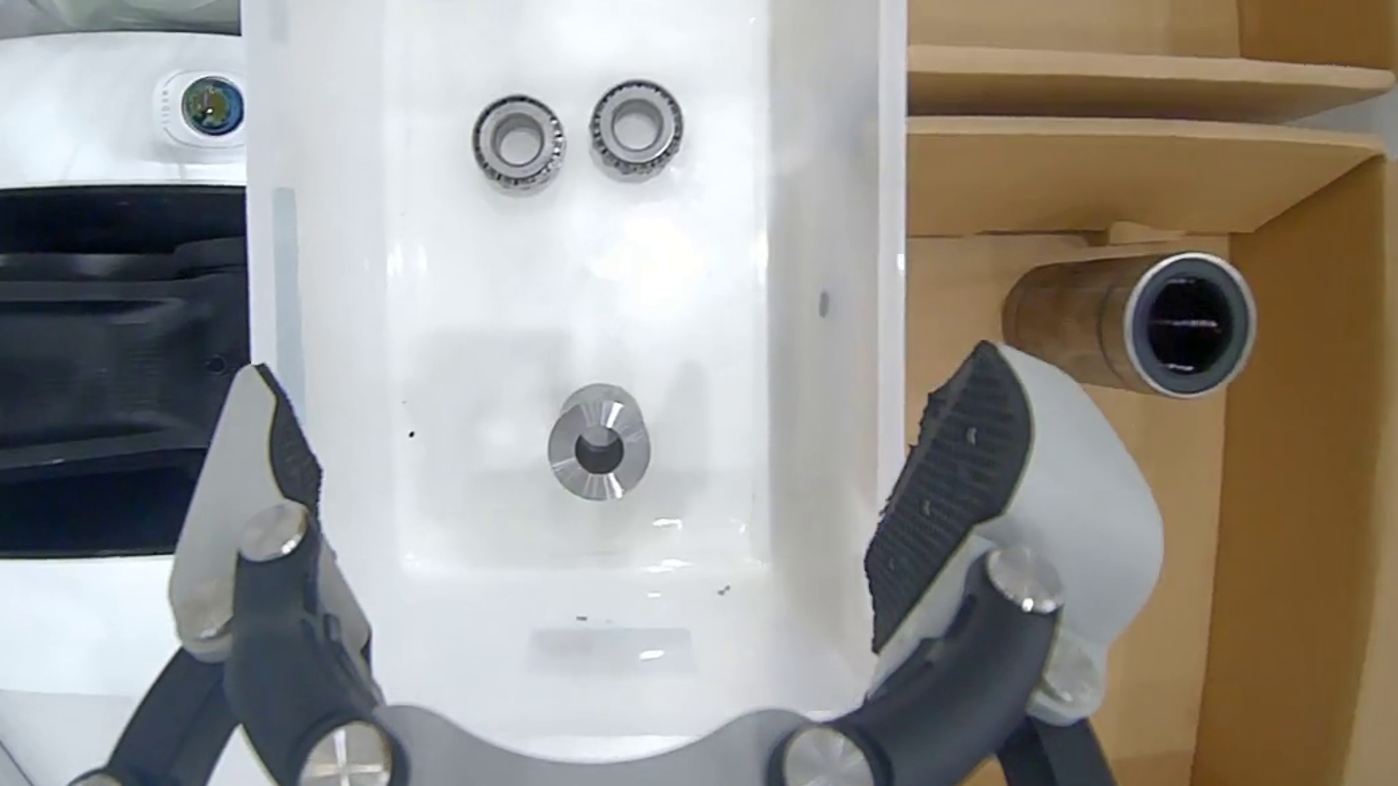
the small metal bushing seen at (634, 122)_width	3.7cm
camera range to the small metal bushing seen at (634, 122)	27.3cm
